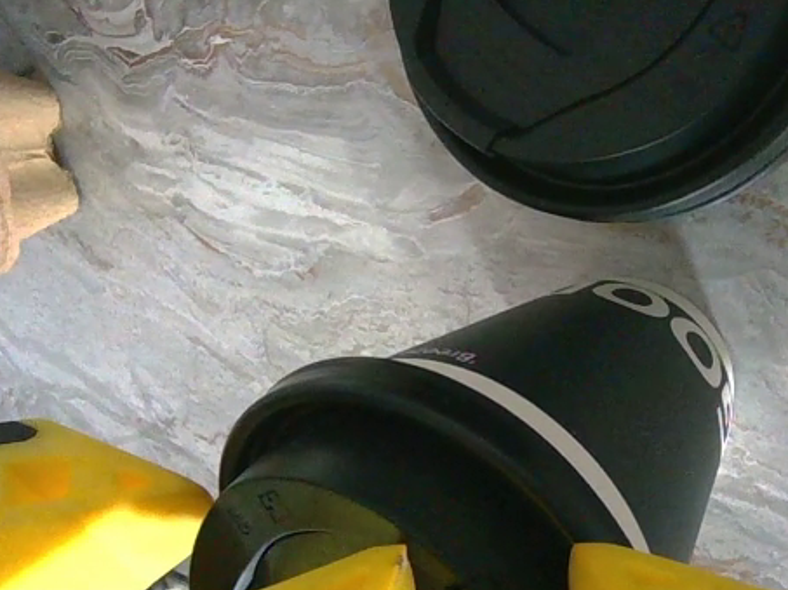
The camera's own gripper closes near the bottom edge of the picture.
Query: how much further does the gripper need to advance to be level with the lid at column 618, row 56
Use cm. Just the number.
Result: 4.9
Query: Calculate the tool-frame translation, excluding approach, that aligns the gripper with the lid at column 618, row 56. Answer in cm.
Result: 1.9 right and 6.3 up
